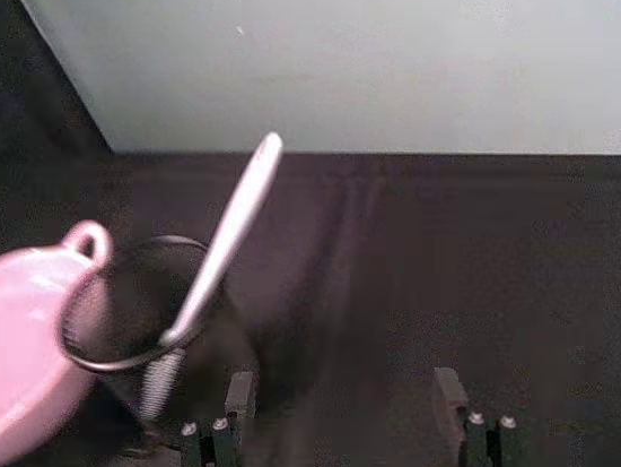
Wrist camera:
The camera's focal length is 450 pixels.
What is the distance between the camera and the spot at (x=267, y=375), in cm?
31.6 cm
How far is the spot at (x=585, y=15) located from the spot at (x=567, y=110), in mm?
145 mm
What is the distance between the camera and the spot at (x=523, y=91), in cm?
68.0 cm
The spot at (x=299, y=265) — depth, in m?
0.378 m
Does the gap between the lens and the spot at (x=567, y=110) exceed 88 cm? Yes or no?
No
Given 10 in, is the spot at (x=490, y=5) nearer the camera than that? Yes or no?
No
